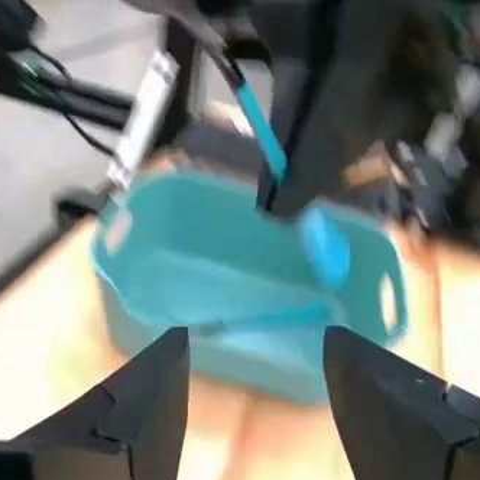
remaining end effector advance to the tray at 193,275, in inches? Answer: 10.7 inches
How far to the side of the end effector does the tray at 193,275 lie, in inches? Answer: Left by 1.3 inches
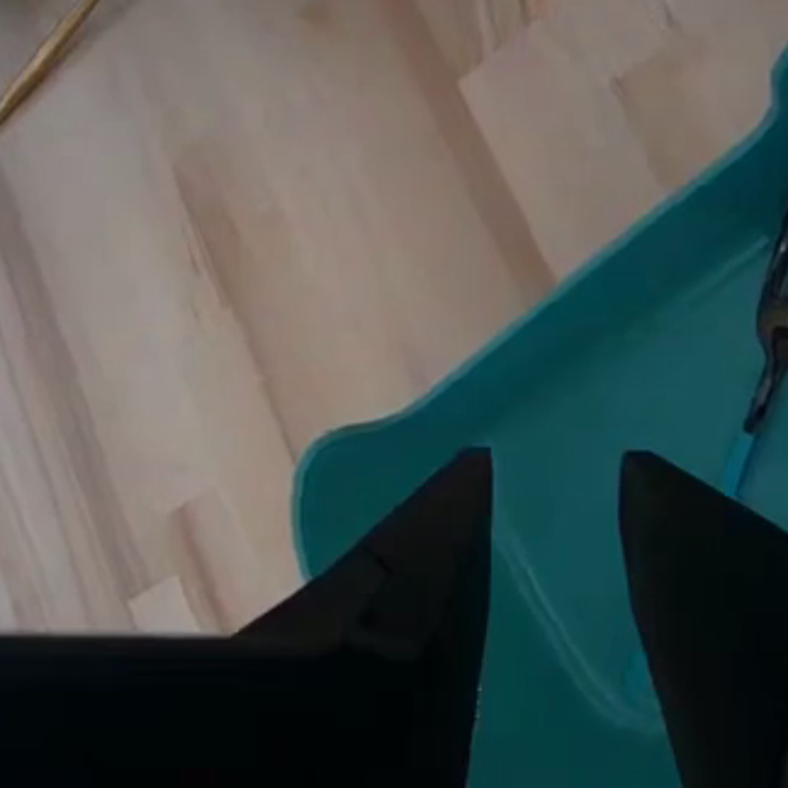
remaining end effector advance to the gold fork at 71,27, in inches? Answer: 12.5 inches
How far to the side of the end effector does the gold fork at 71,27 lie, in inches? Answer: Left by 8.6 inches
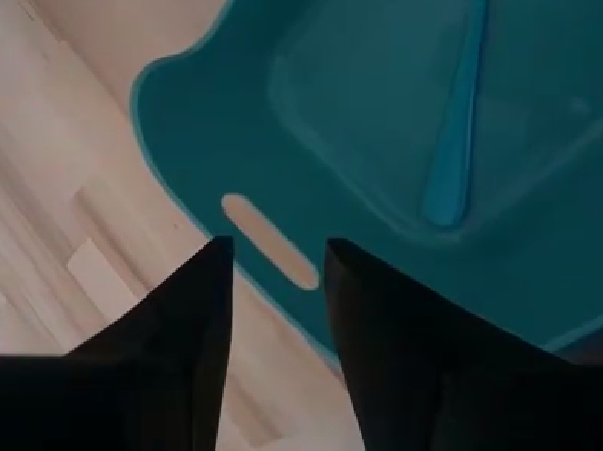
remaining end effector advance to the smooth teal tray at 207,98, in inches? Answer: 3.8 inches
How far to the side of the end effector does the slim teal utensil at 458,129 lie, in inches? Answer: Right by 3.0 inches
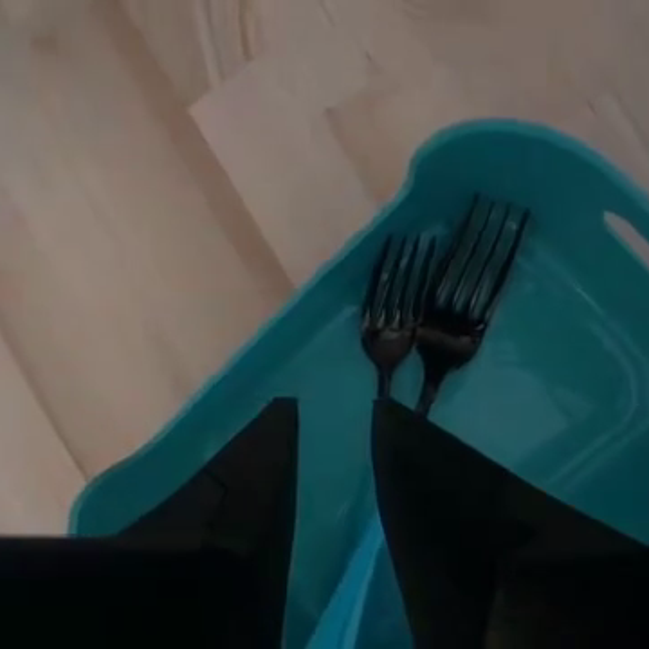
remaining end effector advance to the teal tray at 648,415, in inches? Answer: 3.8 inches
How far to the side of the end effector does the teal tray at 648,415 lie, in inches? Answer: Right by 4.9 inches
